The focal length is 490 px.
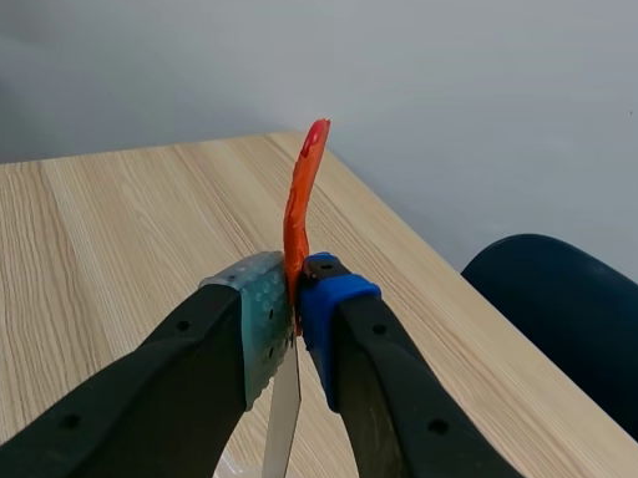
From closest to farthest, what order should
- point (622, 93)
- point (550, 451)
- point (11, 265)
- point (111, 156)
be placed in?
point (550, 451) < point (11, 265) < point (111, 156) < point (622, 93)

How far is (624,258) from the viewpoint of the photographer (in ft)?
2.96

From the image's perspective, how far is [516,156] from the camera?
794 millimetres

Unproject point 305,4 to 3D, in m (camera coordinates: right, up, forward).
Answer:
(-0.018, 0.325, 0.685)

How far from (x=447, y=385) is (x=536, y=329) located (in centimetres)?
15.3

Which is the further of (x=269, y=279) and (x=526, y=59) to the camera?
(x=526, y=59)

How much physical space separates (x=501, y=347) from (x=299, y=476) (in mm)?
260

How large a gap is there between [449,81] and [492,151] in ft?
0.47

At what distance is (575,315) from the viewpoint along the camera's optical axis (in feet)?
1.71

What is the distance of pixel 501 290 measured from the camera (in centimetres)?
57.0

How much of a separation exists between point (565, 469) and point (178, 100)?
709 millimetres

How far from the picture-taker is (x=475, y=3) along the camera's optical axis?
663 millimetres

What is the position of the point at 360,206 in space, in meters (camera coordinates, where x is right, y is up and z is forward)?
(0.058, 0.045, 0.673)

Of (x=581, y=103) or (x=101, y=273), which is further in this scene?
(x=581, y=103)

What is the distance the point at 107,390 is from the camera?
0.227 feet

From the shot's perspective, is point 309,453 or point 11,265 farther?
point 11,265

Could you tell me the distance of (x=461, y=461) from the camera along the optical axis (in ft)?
0.19

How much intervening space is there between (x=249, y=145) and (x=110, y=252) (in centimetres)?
29.3

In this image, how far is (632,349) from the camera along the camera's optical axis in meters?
0.48

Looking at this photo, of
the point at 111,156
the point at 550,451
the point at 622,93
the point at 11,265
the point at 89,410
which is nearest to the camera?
the point at 89,410

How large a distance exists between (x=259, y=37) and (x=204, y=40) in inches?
3.13

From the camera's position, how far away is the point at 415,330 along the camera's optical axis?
1.671ft

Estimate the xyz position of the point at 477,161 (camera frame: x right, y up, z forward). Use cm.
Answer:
(26.5, 13.0, 80.7)
